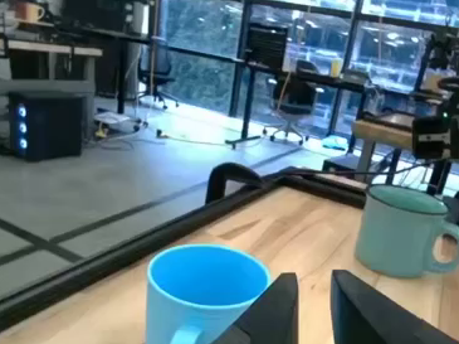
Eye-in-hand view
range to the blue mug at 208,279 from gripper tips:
23.1 cm.
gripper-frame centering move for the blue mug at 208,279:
6.4 cm left / 10.3 cm down.
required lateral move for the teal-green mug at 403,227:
Right.
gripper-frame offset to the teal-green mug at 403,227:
14.8 cm right / 12.8 cm down / 37.7 cm forward.
